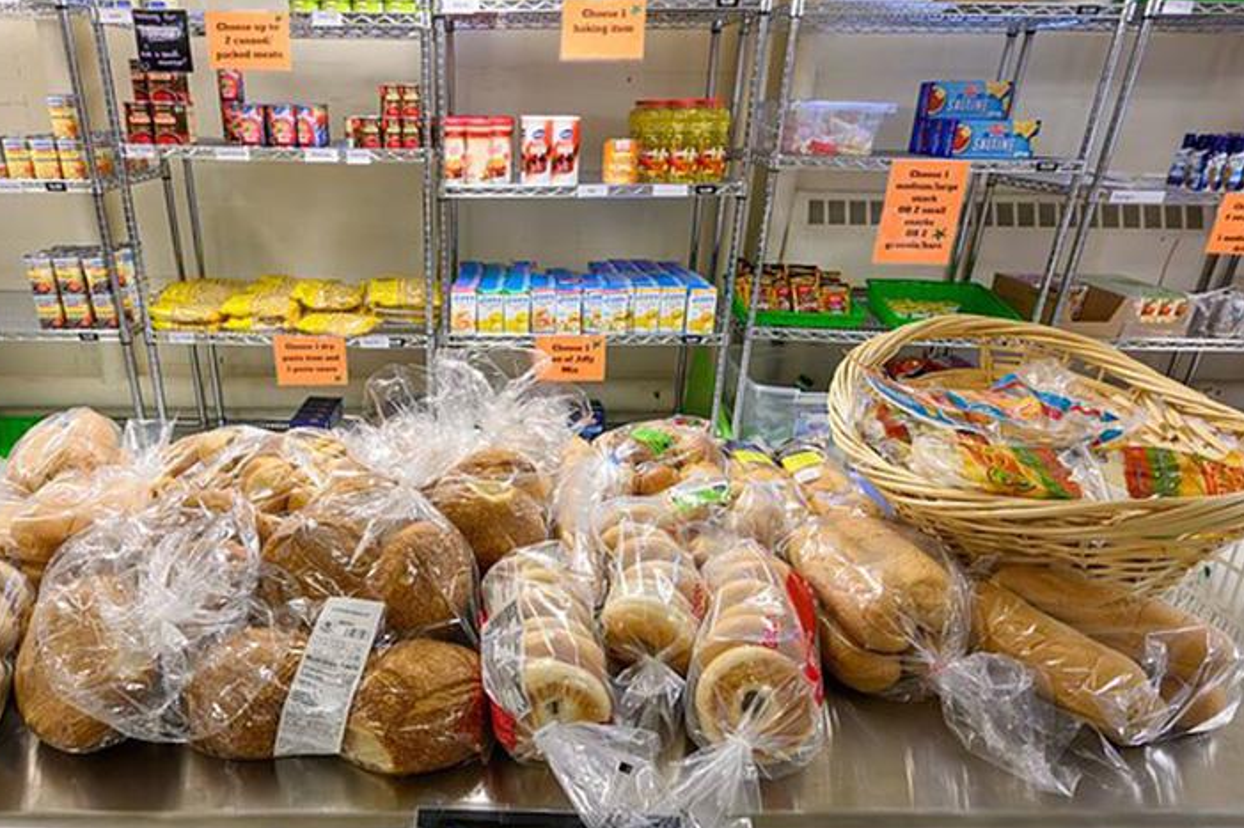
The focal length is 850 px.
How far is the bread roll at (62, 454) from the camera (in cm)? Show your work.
Endpoints: (3, 469), (121, 429)
True size ≈ 15.5 cm
Size in the image = √((121 − 3)² + (469 − 429)²) = 125 px
Depth = focal length × true size ÷ size in the image = 850 × 15.5 ÷ 125 = 105.4 cm
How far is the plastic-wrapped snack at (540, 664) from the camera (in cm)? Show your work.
Endpoints: (501, 559), (540, 757)
True size ≈ 16.9 cm
Size in the image = √((540 − 501)² + (757 − 559)²) = 202 px
Depth = focal length × true size ÷ size in the image = 850 × 16.9 ÷ 202 = 71.1 cm
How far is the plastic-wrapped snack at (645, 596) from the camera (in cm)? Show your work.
Endpoints: (644, 499), (642, 659)
True size ≈ 14.6 cm
Size in the image = √((644 − 642)² + (659 − 499)²) = 160 px
Depth = focal length × true size ÷ size in the image = 850 × 14.6 ÷ 160 = 77.6 cm
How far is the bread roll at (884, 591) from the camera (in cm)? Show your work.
Endpoints: (791, 529), (948, 632)
True size ≈ 17.5 cm
Size in the image = √((948 − 791)² + (632 − 529)²) = 188 px
Depth = focal length × true size ÷ size in the image = 850 × 17.5 ÷ 188 = 79.1 cm
